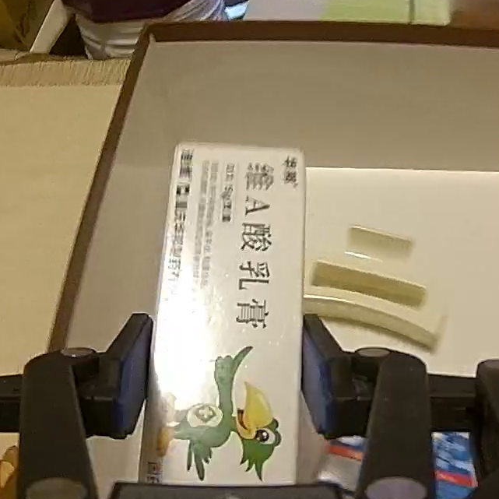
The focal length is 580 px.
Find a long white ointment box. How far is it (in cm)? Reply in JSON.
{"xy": [232, 285], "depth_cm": 13.3}
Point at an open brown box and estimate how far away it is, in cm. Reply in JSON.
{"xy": [399, 34], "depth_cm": 27.9}
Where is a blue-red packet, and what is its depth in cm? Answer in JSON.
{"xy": [454, 460], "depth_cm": 21.6}
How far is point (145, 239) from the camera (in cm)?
28.9
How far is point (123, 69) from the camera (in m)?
0.878
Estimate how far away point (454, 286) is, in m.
0.304
